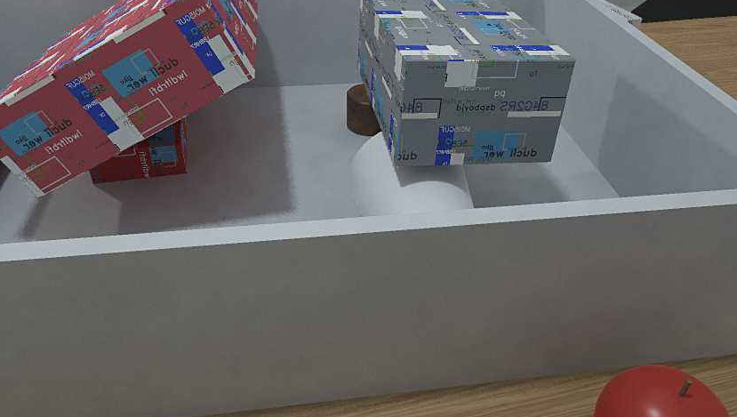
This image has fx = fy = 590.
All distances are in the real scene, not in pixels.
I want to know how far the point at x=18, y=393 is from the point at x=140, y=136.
0.164 m
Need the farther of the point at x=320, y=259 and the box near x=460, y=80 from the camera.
the box near x=460, y=80
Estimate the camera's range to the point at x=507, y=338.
0.316 m
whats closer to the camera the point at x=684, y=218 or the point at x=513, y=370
the point at x=684, y=218
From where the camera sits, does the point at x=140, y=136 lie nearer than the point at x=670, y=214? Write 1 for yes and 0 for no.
0
